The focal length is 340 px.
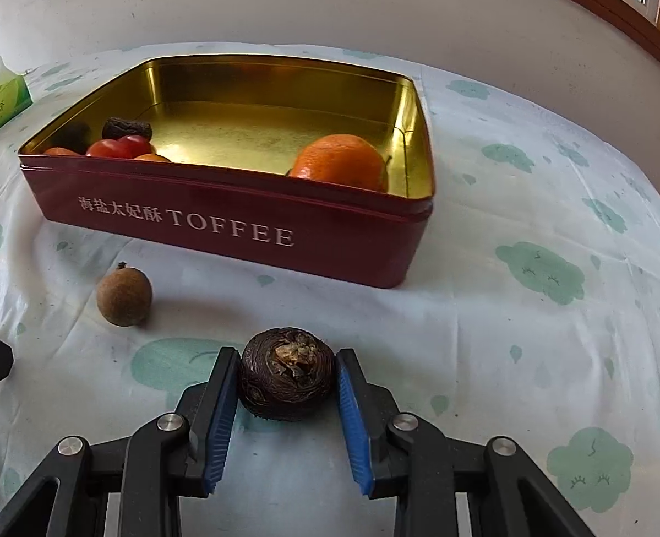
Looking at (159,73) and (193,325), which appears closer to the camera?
(193,325)

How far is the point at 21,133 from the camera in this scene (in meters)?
0.246

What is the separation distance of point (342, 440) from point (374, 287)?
0.072m

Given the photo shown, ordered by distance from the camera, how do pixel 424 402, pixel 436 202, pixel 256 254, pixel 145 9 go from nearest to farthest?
1. pixel 424 402
2. pixel 256 254
3. pixel 436 202
4. pixel 145 9

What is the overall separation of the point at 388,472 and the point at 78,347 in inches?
5.31

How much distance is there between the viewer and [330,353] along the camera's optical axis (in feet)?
0.383

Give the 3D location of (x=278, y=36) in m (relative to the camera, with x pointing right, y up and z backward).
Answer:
(-0.082, 0.441, -0.528)

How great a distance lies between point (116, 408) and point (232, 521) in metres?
0.062

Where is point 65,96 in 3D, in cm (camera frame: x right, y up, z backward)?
(-35.3, 24.3, -31.3)

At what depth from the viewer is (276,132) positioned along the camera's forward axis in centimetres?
24.6

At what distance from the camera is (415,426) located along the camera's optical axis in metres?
0.077

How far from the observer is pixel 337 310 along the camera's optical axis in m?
0.149

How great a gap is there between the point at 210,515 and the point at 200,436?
48mm

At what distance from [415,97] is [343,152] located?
0.119 m

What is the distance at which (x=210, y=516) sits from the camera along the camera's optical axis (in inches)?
3.42

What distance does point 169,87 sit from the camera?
0.861ft

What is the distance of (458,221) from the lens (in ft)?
0.657

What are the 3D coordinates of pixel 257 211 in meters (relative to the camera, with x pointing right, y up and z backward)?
(-0.029, 0.024, -0.136)

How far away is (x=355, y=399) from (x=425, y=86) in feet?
1.314

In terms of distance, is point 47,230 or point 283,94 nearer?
point 47,230

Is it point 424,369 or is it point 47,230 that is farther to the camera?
point 47,230

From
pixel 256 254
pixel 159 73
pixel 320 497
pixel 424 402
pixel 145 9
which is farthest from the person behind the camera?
pixel 145 9

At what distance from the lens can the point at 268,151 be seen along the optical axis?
0.745 feet
